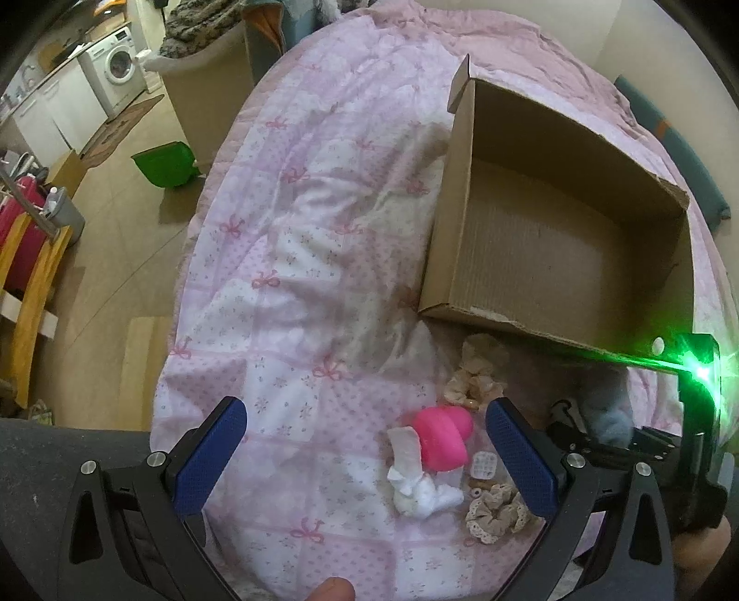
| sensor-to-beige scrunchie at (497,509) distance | 15.9 centimetres |
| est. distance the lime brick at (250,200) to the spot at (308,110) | Lime brick not found |
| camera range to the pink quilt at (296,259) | 23.2 centimetres |
